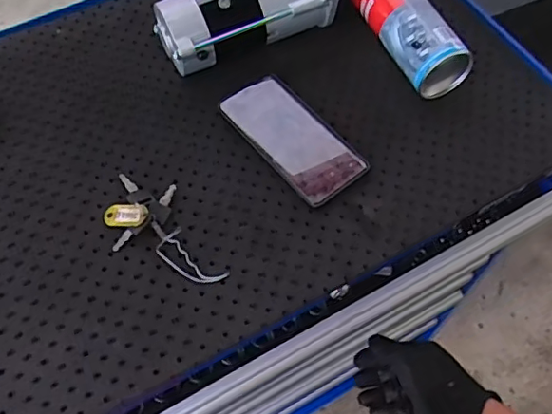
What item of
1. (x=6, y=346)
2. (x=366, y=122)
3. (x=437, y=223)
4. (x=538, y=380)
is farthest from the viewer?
(x=538, y=380)

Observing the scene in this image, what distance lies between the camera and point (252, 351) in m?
0.586

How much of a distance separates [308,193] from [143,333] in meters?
0.208

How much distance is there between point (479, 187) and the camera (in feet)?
1.958

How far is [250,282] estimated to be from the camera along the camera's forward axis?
54.8cm

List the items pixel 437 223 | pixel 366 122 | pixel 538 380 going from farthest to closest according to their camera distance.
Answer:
pixel 538 380
pixel 366 122
pixel 437 223

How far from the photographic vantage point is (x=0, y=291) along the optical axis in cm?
53.9

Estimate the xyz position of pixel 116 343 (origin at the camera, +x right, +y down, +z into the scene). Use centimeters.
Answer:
(-14.1, 12.1, 51.3)

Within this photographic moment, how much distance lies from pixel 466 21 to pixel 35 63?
1.701 feet

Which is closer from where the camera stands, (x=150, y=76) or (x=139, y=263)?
(x=139, y=263)

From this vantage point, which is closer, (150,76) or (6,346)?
(6,346)

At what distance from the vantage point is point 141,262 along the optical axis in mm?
553

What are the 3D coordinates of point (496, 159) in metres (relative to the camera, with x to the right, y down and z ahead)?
(0.233, -0.050, 0.613)

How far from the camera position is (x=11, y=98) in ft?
2.127

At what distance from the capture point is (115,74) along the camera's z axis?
2.242ft

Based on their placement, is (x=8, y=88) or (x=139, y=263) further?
(x=8, y=88)

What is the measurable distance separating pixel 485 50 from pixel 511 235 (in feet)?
0.723

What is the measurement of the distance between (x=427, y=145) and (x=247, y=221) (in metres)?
0.212

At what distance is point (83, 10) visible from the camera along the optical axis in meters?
0.731

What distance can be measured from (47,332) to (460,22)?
57.9cm

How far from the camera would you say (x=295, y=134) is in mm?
612

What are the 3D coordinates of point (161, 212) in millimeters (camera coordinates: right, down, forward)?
(-113, 5, 574)

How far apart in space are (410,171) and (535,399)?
1.102m
